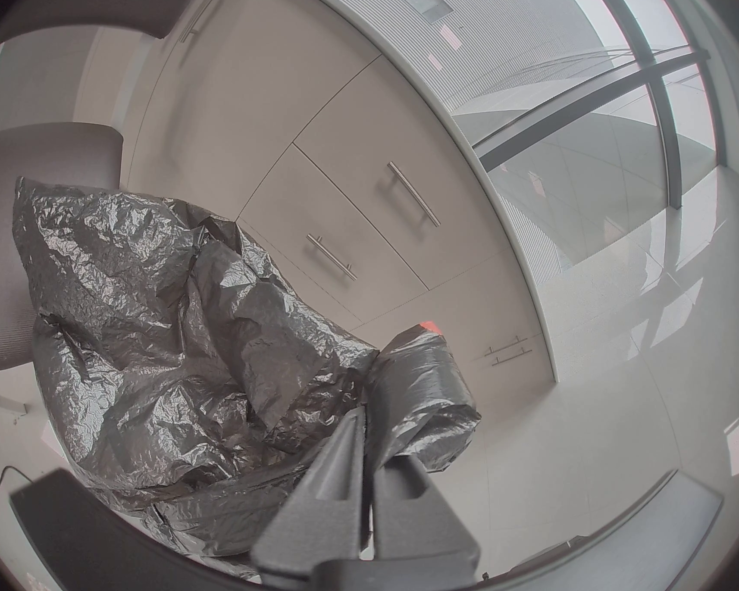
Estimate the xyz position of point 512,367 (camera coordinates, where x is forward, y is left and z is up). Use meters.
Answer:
(0.740, -0.550, -0.272)

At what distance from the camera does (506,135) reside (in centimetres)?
60.1

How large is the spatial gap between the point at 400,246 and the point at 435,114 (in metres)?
0.271

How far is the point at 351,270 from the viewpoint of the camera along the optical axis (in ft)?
1.781

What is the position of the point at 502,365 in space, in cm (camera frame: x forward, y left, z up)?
(74.1, -50.5, -26.2)

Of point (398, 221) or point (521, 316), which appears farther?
point (521, 316)

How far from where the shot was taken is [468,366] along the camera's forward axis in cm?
76.7

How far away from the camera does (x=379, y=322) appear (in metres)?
0.663

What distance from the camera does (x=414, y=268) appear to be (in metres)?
0.515

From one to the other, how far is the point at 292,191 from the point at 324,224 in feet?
0.323

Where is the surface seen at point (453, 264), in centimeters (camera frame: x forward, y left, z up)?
(49.2, -19.5, 7.2)

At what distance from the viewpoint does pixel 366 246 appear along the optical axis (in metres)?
0.491

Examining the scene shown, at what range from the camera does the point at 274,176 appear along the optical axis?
0.399 meters

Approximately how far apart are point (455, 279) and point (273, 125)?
0.512 metres

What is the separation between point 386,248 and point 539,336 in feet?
1.897

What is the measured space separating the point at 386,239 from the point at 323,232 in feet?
0.466

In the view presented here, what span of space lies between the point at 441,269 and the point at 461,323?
0.208m

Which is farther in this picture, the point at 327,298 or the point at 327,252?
the point at 327,298

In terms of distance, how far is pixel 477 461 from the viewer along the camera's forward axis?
0.769 meters

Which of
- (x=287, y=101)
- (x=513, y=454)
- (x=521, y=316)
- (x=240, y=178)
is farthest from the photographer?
(x=513, y=454)

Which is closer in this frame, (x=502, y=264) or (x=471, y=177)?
(x=471, y=177)

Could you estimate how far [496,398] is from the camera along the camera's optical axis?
92.0 cm

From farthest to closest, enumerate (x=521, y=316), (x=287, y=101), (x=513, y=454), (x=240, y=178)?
(x=513, y=454) → (x=521, y=316) → (x=240, y=178) → (x=287, y=101)
